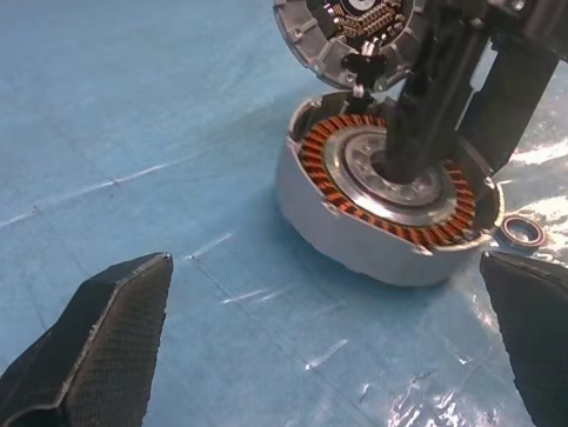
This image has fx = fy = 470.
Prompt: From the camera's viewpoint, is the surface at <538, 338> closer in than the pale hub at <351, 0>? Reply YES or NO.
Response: YES.

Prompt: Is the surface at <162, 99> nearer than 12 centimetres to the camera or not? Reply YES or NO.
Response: NO.

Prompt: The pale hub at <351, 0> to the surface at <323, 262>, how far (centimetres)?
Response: 10.9 centimetres.

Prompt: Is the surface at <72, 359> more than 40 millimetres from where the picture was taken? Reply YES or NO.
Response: YES.

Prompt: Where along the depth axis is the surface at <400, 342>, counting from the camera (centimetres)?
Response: 17.6 centimetres.

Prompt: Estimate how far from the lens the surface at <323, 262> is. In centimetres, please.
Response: 20.1 centimetres.

